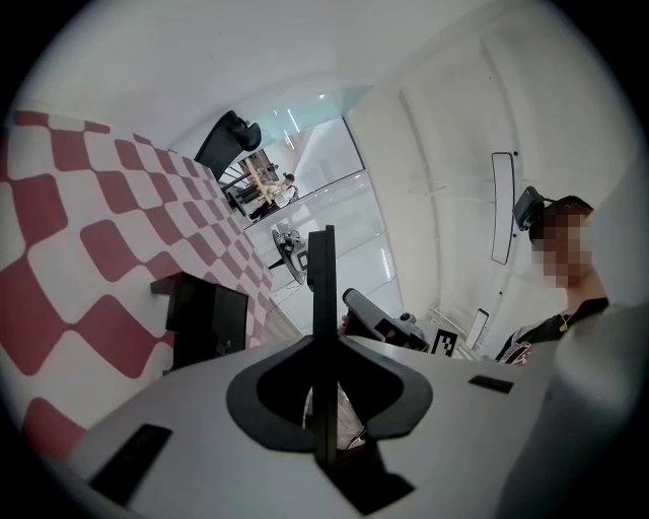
[INFO] the spot at x=445, y=240 camera range: 2.53 m
[INFO] depth of the spot at x=311, y=209: 2.19 m
[INFO] the spot at x=343, y=178 depth value: 2.12 m
